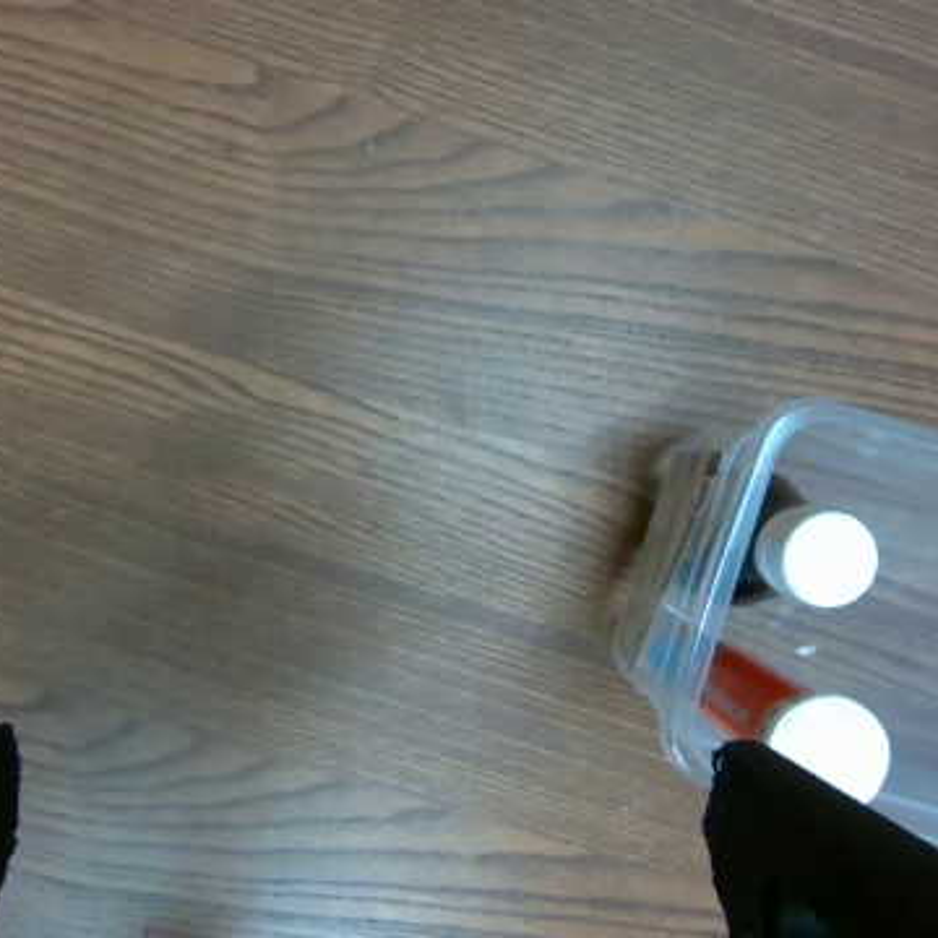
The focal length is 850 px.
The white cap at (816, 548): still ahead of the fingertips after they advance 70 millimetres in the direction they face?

Yes

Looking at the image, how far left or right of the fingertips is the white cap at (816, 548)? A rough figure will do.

5 inches right

